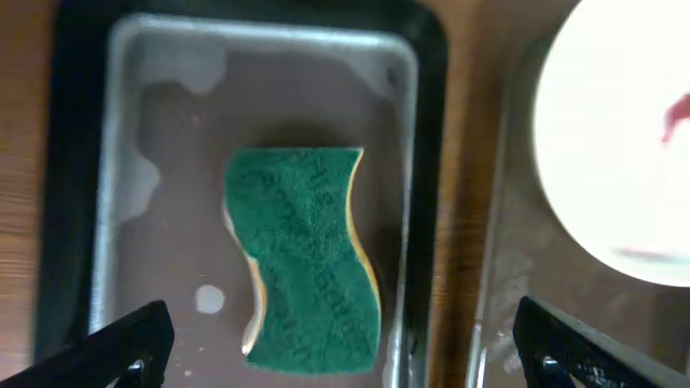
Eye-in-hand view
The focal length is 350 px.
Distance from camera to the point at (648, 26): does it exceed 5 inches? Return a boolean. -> true
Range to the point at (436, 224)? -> 8.4 inches
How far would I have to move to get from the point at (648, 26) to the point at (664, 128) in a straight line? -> 2.4 inches
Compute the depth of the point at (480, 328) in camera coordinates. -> 8.4 inches
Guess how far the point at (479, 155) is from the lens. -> 8.5 inches
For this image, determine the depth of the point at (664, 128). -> 8.3 inches
